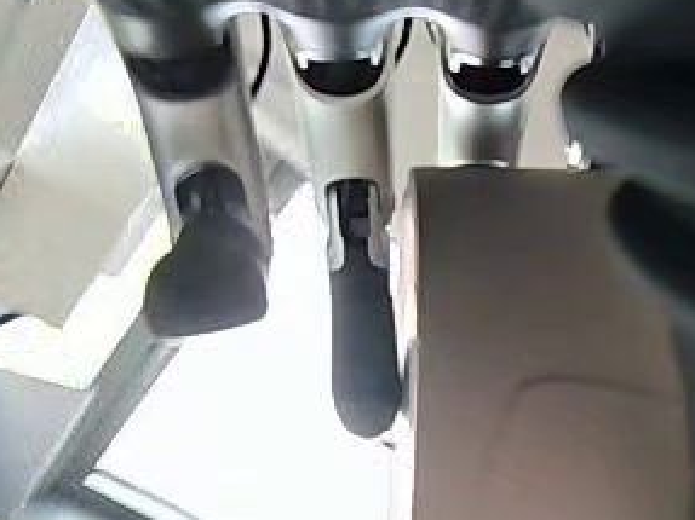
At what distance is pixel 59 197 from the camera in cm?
102.6

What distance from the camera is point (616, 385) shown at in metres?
0.09

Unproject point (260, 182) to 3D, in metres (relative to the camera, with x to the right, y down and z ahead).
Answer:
(-0.014, -0.012, 0.131)

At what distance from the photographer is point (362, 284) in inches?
5.27

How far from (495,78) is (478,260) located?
1.55 inches

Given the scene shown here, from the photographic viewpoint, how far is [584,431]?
85 millimetres

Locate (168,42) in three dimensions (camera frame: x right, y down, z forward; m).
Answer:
(-0.021, -0.025, 0.100)

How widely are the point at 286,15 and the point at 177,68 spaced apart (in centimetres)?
1.6

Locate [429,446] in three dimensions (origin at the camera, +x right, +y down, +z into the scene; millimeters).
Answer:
(10, 23, 88)

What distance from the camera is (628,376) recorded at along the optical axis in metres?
0.09

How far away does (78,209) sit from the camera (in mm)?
1032

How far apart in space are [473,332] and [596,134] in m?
0.04

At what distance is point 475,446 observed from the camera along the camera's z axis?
8.7cm

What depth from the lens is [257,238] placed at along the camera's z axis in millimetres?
125

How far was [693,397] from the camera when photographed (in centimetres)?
6.4
